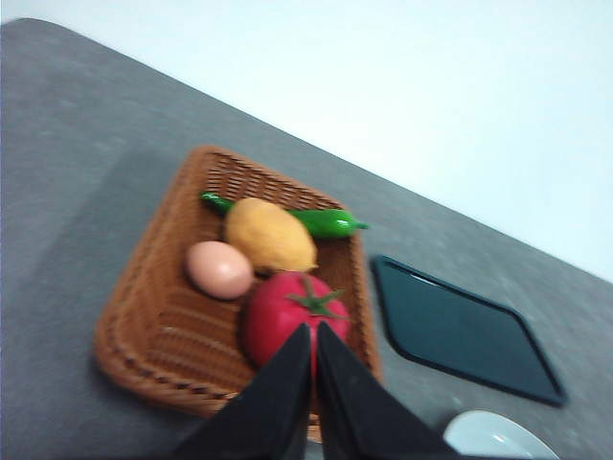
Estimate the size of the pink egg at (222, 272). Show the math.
Physical span ≈ 5.7 cm
Edges: (195, 245), (243, 293)
Span in the image = √((243 − 195)² + (293 − 245)²) = 68 px
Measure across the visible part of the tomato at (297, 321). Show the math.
Physical span ≈ 7.9 cm
Edges: (246, 313), (348, 329)
Span in the image = √((348 − 246)² + (329 − 313)²) = 103 px
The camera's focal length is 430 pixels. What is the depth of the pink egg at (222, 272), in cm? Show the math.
Distance = focal length × physical span ÷ span in the image = 430 × 5.7 ÷ 68 = 36.0 cm
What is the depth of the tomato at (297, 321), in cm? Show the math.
Distance = focal length × physical span ÷ span in the image = 430 × 7.9 ÷ 103 = 33.0 cm
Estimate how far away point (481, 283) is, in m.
0.695
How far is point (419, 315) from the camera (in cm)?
52.7
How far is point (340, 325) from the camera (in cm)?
32.5
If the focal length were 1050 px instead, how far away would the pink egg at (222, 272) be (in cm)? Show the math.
Distance = focal length × physical span ÷ span in the image = 1050 × 5.7 ÷ 68 = 88.0 cm
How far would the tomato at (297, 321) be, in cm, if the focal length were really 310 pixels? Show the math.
Distance = focal length × physical span ÷ span in the image = 310 × 7.9 ÷ 103 = 23.8 cm
